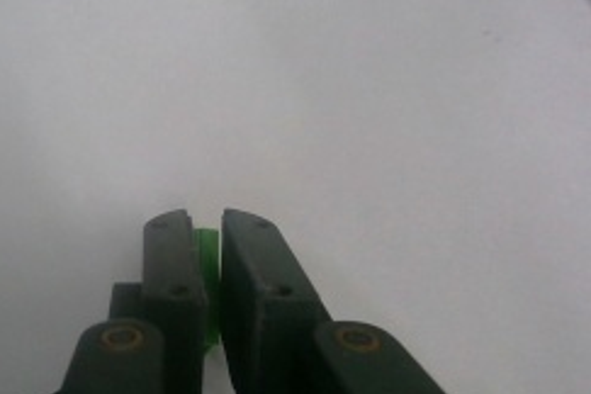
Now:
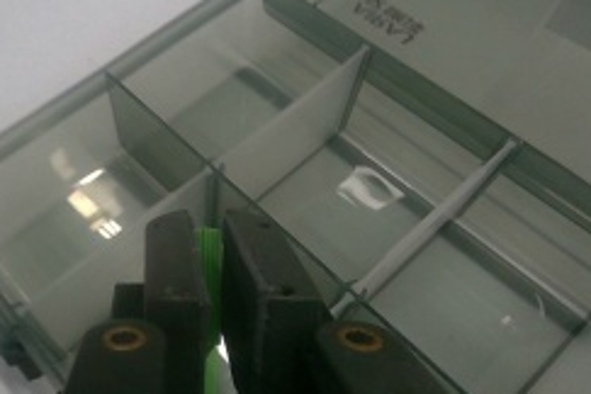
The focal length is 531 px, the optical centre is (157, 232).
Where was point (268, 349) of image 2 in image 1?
on the gripper
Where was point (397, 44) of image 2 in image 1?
out of view
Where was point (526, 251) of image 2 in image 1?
out of view
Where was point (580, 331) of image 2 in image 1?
out of view
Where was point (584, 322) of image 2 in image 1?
out of view
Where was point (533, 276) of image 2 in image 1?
out of view
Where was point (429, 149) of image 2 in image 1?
out of view
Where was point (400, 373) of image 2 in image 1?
on the gripper
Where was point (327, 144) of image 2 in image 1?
out of view
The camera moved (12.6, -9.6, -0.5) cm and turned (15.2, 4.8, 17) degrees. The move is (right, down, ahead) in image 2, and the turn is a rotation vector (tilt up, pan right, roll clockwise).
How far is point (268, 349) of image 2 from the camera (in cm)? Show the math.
Same point in image 1: it moves with the camera, so can't triangulate
Estimated depth: about 7.5 cm
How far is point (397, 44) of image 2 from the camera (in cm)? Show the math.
Same point in image 1: out of view, so can't triangulate
Estimated depth: about 20.5 cm
